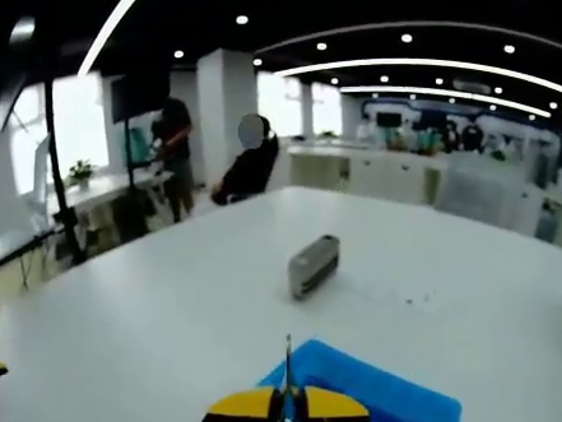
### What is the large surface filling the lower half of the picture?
A white tabletop

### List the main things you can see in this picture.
A white table, a small grey object, a flat blue item, yellow and black gripper tips, a few people, a plant, windows and ceiling lights.

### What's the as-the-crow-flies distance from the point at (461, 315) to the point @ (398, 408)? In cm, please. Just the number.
22.3

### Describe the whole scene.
A gripper with yellow and black tips is held over a big white table, with a flat blue item beneath it and a small grey block-like object farther back. Behind the table is an open office-like room with a dark ceiling, bright strip lights and windows. One person is seated and another stands near a desk on the left, with what look like more people far off on the right.

